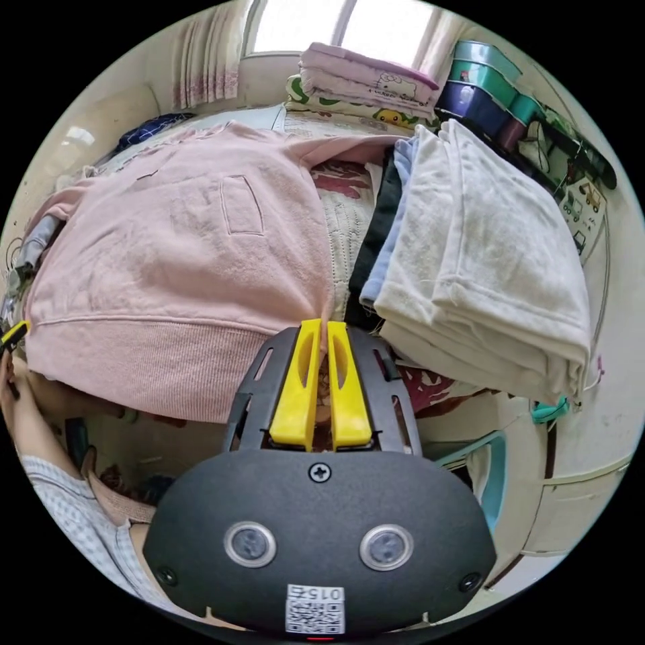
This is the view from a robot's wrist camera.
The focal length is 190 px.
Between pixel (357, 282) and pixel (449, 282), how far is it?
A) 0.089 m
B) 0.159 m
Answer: A
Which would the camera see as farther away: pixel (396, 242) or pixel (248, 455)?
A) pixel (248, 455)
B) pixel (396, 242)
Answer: B
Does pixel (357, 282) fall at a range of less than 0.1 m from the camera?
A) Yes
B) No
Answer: B
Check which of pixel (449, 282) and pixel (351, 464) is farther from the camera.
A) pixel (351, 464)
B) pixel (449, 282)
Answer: B
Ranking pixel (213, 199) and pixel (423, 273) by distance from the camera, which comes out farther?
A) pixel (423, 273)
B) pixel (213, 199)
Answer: B
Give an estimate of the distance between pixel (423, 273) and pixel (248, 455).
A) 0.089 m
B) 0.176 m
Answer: B
